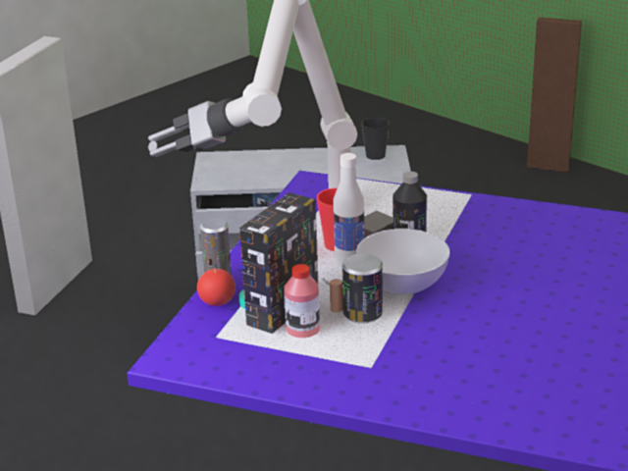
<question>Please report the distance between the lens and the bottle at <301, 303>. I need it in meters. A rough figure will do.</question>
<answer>2.1</answer>
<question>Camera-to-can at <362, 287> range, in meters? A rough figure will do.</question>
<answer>2.1</answer>
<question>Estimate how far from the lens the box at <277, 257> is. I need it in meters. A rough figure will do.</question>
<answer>2.0</answer>
